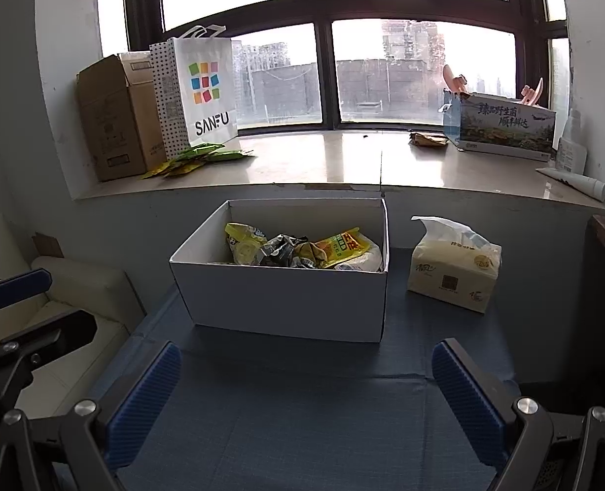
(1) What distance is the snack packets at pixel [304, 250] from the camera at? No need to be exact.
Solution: Around 43cm
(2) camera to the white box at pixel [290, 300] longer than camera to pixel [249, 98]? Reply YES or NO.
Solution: NO
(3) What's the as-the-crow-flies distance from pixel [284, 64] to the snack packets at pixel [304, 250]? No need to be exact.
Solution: Around 86cm
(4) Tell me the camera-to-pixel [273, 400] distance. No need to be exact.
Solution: Around 33cm
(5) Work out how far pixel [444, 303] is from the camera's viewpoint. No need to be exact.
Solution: Around 43cm
